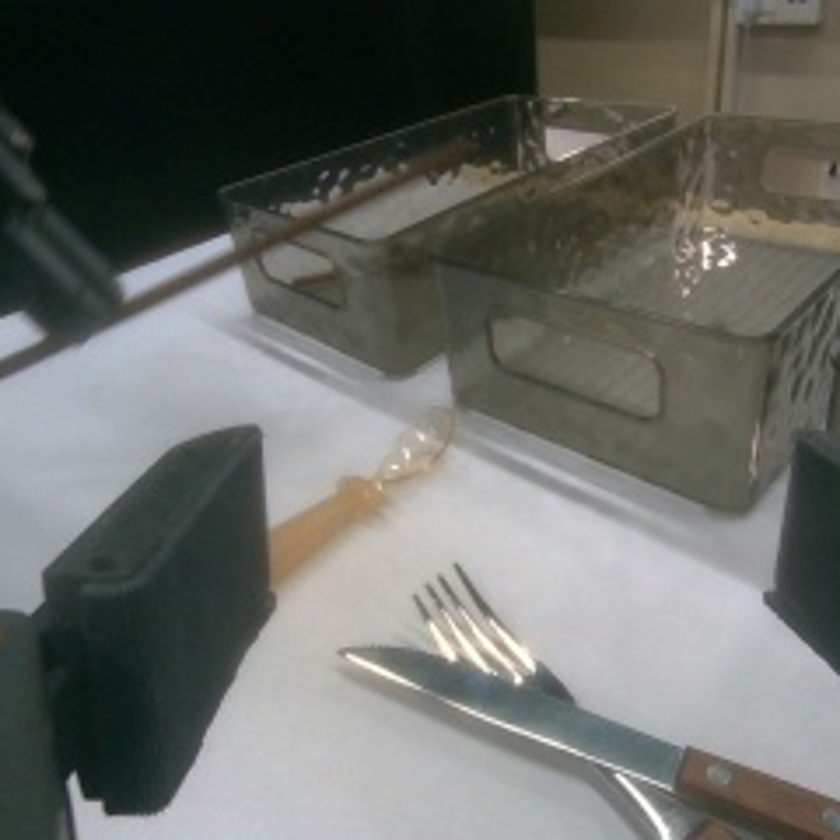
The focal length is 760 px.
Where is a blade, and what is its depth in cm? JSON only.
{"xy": [502, 705], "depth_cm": 22.1}
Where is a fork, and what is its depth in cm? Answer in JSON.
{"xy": [474, 638], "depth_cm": 25.2}
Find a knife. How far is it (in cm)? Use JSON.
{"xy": [757, 799], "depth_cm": 18.5}
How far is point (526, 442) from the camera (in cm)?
33.9
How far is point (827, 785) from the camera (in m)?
0.198
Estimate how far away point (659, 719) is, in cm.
22.0
